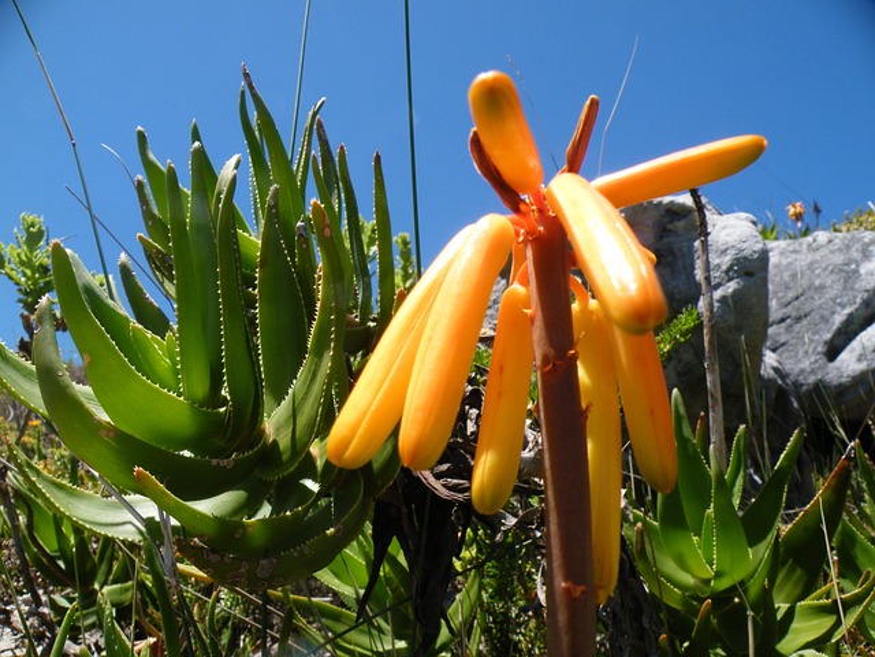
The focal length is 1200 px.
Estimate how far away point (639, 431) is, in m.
0.152
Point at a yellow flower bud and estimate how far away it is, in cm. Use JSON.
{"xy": [600, 441], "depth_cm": 16.1}
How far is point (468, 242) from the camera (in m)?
0.150
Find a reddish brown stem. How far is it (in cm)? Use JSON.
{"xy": [561, 451], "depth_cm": 15.0}
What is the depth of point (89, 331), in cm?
20.3
